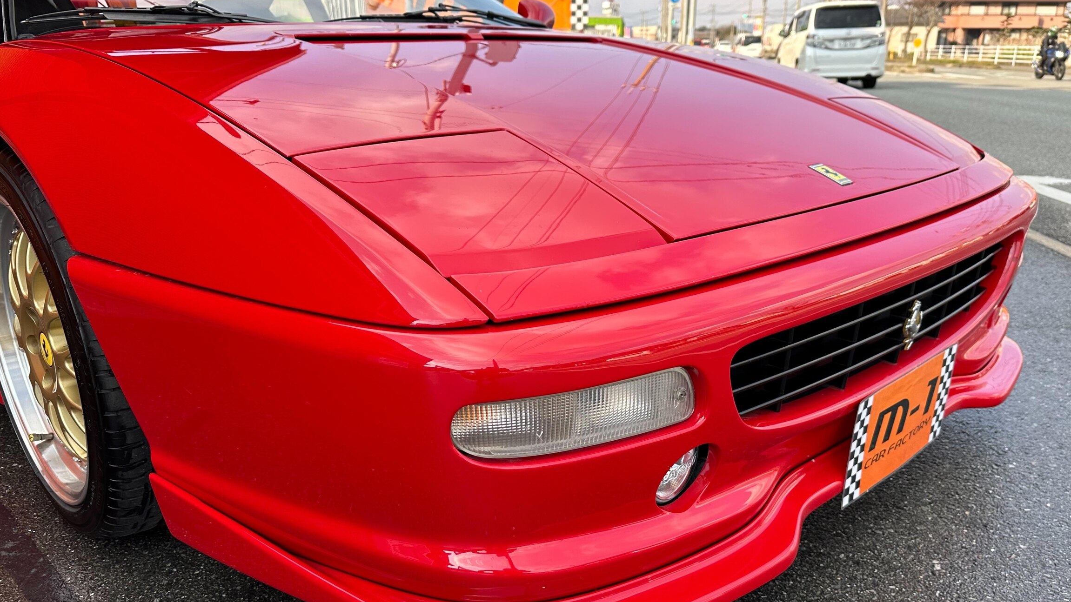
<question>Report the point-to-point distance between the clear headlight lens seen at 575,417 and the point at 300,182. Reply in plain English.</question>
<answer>Straight line: 0.53 metres.</answer>
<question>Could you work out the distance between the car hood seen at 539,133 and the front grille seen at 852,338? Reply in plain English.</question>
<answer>Somewhere around 0.64 metres.</answer>
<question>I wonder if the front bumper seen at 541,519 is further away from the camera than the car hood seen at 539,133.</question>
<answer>no</answer>
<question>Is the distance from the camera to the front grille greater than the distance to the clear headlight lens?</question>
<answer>yes</answer>
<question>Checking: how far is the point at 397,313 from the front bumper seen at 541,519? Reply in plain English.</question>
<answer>I get 0.36 metres.</answer>
